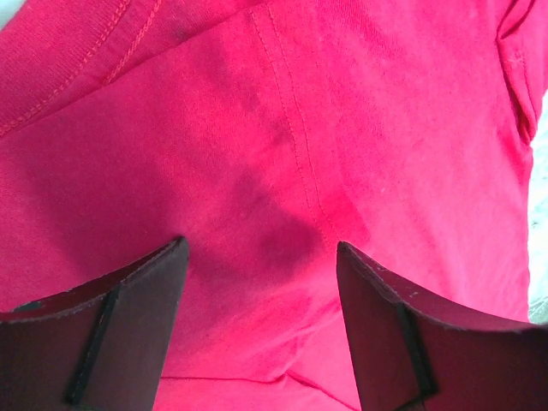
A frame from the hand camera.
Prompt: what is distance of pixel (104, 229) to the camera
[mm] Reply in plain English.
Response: I'd say 130 millimeters.

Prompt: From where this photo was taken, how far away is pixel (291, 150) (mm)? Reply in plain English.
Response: The camera is 156 millimeters from pixel (291, 150).

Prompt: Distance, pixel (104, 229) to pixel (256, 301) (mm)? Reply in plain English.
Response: Somewhere around 79 millimeters.

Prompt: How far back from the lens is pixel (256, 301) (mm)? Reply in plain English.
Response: The camera is 169 millimeters from pixel (256, 301).

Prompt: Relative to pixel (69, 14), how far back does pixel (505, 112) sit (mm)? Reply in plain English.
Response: Roughly 119 millimeters.

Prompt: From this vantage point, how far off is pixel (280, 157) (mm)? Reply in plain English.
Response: It's about 154 millimeters away.

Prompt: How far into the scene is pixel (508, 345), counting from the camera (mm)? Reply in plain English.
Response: Close to 44 millimeters.

